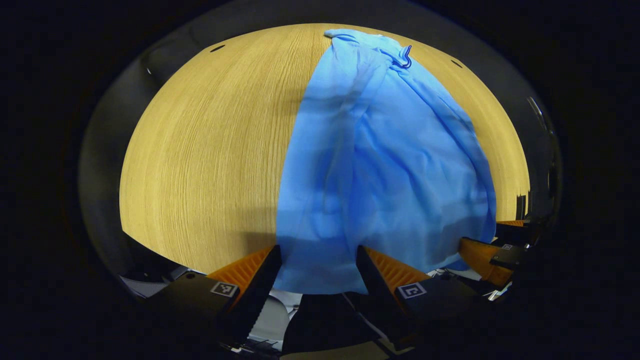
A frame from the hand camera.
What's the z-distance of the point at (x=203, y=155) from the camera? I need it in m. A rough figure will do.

I'd estimate 0.17 m.

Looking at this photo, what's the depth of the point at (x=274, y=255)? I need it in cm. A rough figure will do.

The camera is 14 cm from the point at (x=274, y=255).

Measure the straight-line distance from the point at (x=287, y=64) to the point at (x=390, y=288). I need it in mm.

Close to 349 mm.

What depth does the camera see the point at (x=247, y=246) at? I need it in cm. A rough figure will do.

15 cm from the camera.

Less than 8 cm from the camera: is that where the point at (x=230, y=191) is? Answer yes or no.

no

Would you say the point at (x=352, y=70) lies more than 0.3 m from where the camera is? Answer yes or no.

no

